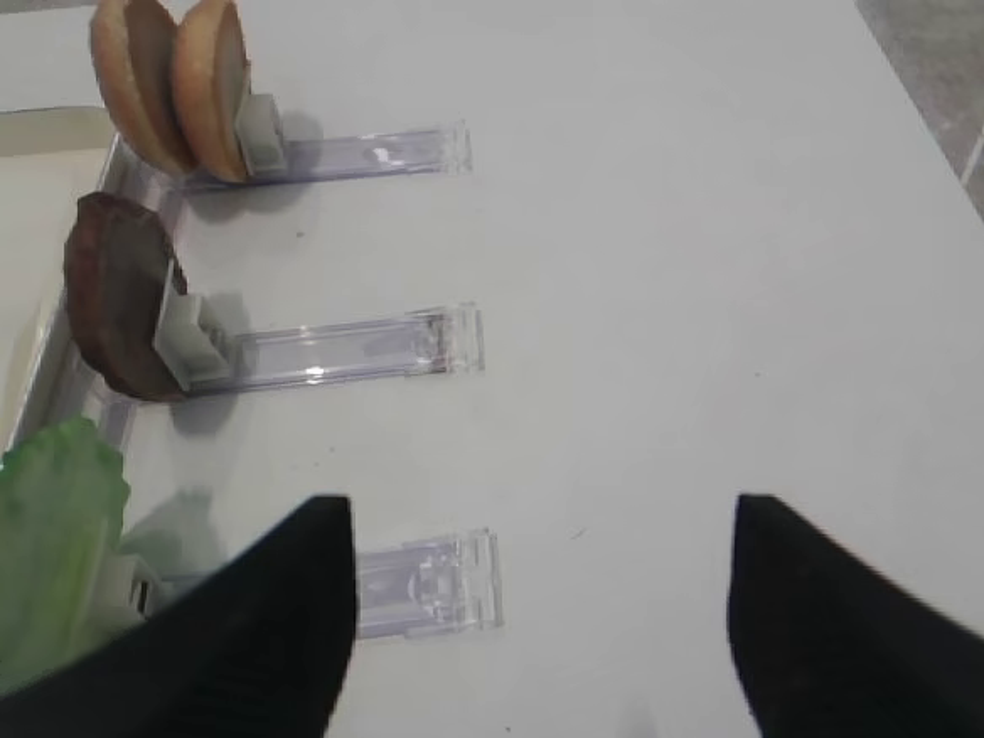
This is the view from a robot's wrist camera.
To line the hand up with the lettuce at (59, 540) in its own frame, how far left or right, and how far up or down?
Left by 16.1 centimetres / down by 8.4 centimetres.
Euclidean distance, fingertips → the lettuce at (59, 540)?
22.6 centimetres.
